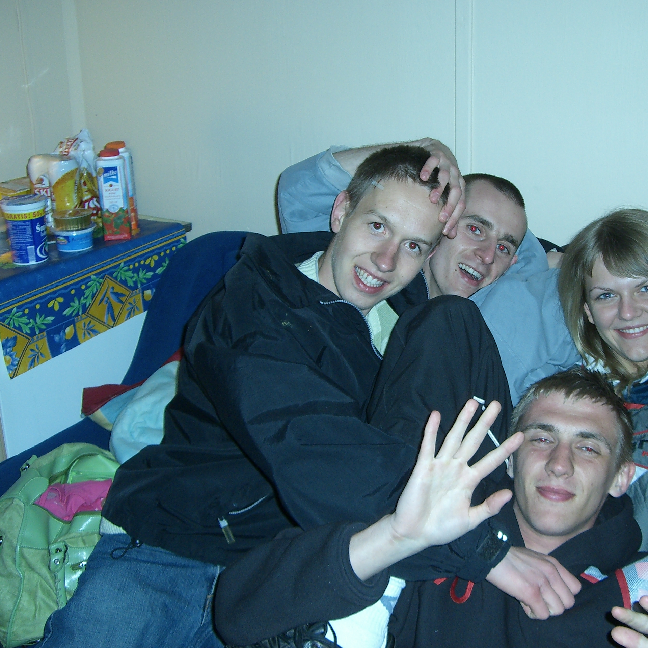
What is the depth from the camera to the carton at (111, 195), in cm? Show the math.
Opposite edges: (108, 149), (117, 240)
Physical size across the view ≈ 19.3 cm
Size in the image = √((117 − 108)² + (240 − 149)²) = 91 px
Focal length ≈ 1040 px
Distance from the camera = focal length × physical size ÷ size in the image = 1040 × 19.3 ÷ 91 = 220.6 cm
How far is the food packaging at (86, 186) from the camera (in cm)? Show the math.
Opposite edges: (61, 140), (101, 235)
Physical size across the view ≈ 22.4 cm
Size in the image = √((101 − 61)² + (235 − 140)²) = 103 px
Distance from the camera = focal length × physical size ÷ size in the image = 1040 × 22.4 ÷ 103 = 226.2 cm
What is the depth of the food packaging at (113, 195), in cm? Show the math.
Opposite edges: (109, 148), (117, 240)
Physical size across the view ≈ 19.4 cm
Size in the image = √((117 − 109)² + (240 − 148)²) = 92 px
Distance from the camera = focal length × physical size ÷ size in the image = 1040 × 19.4 ÷ 92 = 219.3 cm
